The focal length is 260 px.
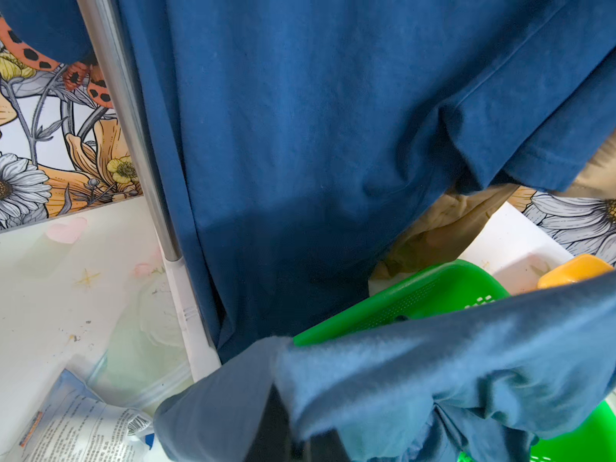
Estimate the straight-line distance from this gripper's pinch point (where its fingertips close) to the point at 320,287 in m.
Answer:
0.302

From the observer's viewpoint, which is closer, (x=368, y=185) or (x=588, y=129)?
(x=588, y=129)

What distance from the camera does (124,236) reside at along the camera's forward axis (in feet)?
1.346

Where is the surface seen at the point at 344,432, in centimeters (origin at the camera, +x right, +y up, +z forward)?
(1.0, -5.3, 7.5)

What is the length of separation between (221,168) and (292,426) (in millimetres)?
201

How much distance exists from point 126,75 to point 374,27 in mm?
175

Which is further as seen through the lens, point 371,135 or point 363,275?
point 363,275

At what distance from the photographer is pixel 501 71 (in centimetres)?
17.5

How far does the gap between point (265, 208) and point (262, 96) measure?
0.343 ft

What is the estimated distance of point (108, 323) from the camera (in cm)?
33.8

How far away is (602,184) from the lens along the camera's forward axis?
0.220m

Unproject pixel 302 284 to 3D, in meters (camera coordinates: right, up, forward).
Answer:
(-0.010, -0.072, 0.379)

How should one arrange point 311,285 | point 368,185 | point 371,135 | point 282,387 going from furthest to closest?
point 311,285 → point 368,185 → point 371,135 → point 282,387

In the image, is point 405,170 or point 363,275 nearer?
point 405,170

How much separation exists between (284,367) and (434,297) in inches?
16.51

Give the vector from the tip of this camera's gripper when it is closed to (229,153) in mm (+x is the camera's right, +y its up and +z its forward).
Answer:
(-65, 111, 125)

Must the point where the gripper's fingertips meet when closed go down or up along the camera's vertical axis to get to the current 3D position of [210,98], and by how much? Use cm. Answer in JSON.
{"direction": "up", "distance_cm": 14.2}

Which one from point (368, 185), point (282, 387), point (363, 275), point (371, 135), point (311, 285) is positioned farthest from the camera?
point (363, 275)

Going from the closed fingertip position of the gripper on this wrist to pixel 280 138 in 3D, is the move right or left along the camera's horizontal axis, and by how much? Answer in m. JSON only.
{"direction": "left", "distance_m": 0.022}

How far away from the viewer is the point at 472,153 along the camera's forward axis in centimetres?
20.2

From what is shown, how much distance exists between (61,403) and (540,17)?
1.674 feet

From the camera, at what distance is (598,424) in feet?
1.027

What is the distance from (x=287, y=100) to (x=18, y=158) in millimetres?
391

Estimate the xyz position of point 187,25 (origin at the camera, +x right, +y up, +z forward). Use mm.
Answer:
(-78, 125, 162)

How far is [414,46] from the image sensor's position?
19.2 cm

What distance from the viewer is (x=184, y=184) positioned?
22.1 centimetres

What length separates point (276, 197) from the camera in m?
0.269
